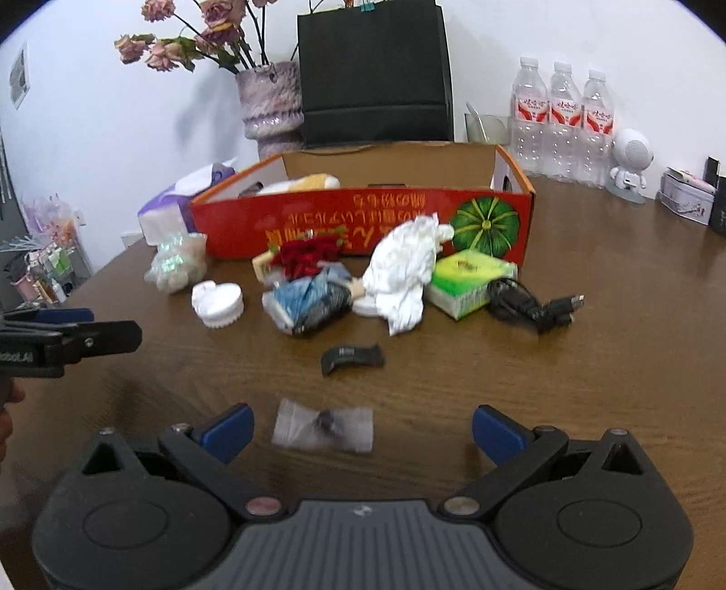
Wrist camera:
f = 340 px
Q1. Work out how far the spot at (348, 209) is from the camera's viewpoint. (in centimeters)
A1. 27.0 cm

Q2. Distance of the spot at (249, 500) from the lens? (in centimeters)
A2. 5.7 cm

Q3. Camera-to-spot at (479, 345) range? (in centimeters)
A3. 20.7 cm

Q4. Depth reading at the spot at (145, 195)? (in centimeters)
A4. 90.5 cm

